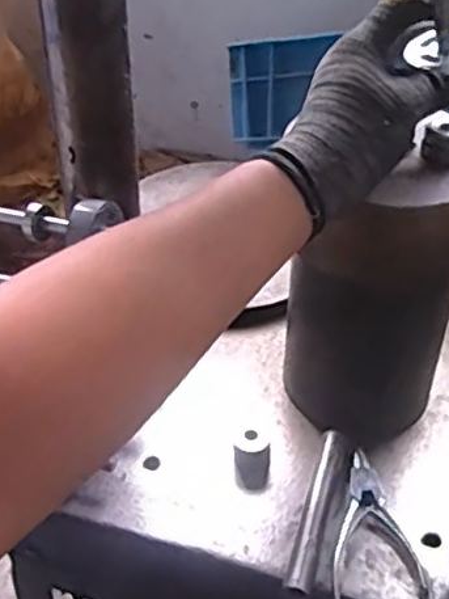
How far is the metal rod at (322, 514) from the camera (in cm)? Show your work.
Opposite edges: (341, 436), (294, 594)
True size ≈ 12.6 cm
Size in pixels = √((341 - 294)² + (594 - 436)²) = 165 px
Focal length ≈ 770 px
Distance = focal length · true size / size in pixels = 770 · 12.6 / 165 = 58.8 cm
